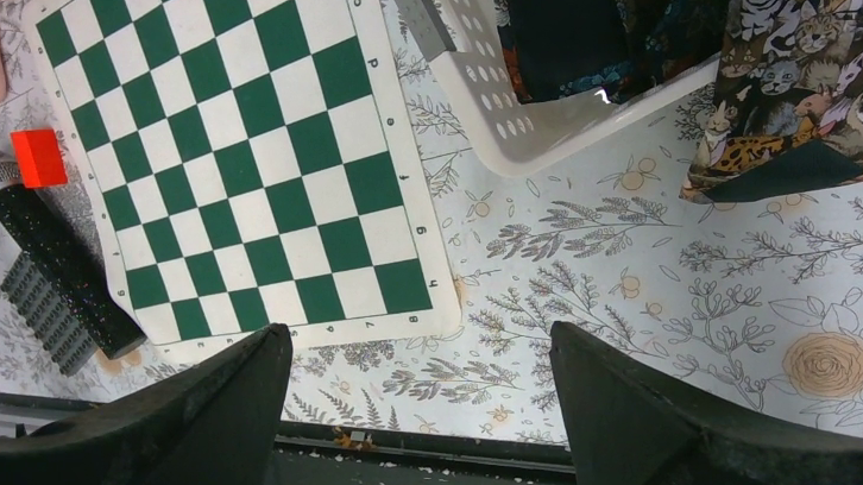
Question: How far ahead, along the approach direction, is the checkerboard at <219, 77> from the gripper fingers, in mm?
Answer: 267 mm

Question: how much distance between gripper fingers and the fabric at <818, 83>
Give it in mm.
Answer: 162 mm

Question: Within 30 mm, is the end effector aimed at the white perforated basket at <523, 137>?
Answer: No

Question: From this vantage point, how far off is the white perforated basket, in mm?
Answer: 257 mm

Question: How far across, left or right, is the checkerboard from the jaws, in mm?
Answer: Left: 149 mm

